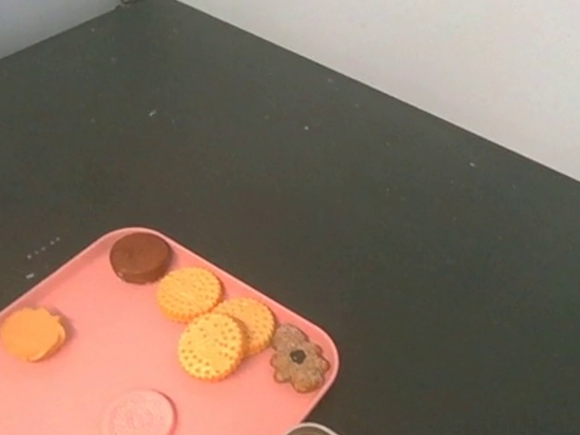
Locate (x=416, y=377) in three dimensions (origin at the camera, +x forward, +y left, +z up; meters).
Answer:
(0.432, -0.090, -0.114)

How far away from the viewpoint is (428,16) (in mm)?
631

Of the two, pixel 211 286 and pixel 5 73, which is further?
pixel 5 73

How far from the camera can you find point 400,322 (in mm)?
465

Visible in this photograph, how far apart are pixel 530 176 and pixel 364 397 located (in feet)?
1.010

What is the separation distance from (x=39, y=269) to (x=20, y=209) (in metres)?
0.076

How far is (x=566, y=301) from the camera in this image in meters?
0.488

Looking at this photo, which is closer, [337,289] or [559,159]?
[337,289]

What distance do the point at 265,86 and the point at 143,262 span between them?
11.58 inches

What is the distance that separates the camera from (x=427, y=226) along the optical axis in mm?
544

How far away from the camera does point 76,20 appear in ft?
2.716

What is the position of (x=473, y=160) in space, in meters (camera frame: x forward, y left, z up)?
(0.615, -0.184, 0.056)

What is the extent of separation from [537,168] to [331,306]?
28.3 cm

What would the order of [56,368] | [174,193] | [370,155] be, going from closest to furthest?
1. [56,368]
2. [174,193]
3. [370,155]

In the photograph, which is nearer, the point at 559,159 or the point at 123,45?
the point at 559,159

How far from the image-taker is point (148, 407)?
40.1 cm

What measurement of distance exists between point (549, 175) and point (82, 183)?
44.4 centimetres

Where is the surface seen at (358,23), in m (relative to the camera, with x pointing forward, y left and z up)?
(0.689, -0.077, 0.212)

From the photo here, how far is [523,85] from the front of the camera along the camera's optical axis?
23.75 inches

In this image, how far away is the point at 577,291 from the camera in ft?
1.630

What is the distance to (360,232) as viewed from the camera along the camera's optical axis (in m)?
0.534

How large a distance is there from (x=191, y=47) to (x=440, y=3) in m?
0.296

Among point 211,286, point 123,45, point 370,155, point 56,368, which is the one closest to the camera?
point 56,368
